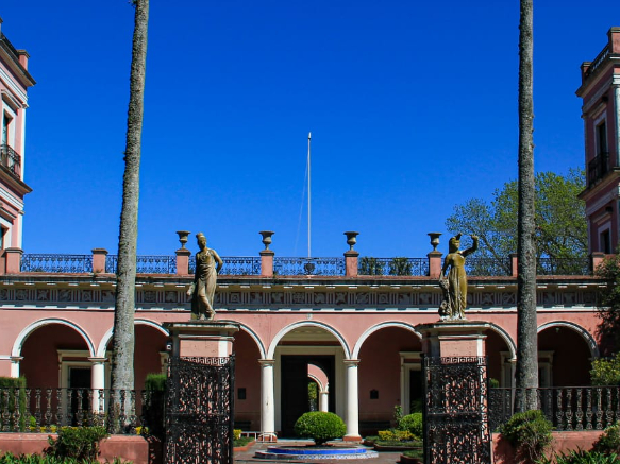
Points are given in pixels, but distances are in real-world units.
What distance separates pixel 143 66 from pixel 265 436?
12.5 metres

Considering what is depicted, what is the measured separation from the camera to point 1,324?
23802 millimetres

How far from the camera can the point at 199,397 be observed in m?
11.0

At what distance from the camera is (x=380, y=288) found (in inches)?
961

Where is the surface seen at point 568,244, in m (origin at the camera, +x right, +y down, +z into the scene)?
(12.07, 0.60, 39.84)

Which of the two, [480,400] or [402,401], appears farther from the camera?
[402,401]

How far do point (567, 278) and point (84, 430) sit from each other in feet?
54.4

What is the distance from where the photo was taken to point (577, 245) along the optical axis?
39.7 meters

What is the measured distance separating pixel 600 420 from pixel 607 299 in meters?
12.9

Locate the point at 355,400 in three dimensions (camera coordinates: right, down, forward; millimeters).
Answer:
(1312, 4849, 24371)

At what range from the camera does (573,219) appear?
129ft

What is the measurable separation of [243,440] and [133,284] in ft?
32.2

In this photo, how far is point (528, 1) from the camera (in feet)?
47.8

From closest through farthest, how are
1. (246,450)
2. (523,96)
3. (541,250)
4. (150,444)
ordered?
1. (150,444)
2. (523,96)
3. (246,450)
4. (541,250)

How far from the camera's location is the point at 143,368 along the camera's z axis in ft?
85.8

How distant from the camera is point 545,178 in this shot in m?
40.6

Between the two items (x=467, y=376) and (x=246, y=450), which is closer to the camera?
(x=467, y=376)

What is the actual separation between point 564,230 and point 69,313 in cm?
2402

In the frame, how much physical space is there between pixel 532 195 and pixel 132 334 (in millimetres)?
6887

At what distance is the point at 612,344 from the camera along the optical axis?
2383 cm

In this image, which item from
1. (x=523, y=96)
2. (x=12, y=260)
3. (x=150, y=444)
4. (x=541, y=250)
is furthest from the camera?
(x=541, y=250)

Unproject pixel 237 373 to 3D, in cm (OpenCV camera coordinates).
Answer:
(-225, 441, 2655)

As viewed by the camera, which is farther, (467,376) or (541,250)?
(541,250)
